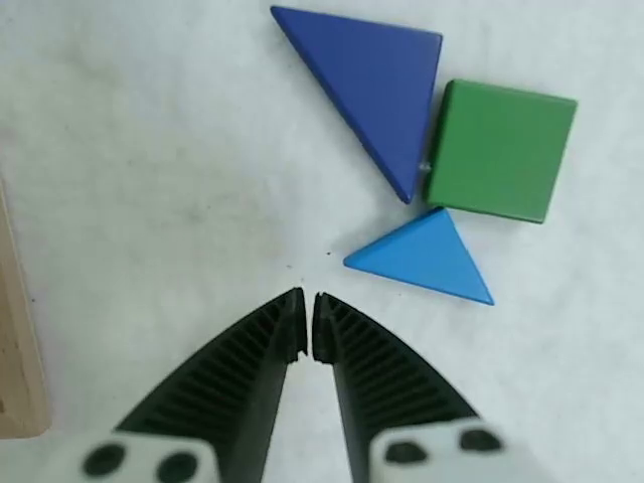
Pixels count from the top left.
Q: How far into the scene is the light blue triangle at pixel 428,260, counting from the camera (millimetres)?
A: around 137mm
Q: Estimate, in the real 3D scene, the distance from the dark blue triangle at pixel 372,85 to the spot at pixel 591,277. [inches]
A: around 3.6in
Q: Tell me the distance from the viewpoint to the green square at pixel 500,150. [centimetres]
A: around 12.9cm
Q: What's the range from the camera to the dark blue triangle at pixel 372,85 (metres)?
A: around 0.128m
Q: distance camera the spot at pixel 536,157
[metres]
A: around 0.130m
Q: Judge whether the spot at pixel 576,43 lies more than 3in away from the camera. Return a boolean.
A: true
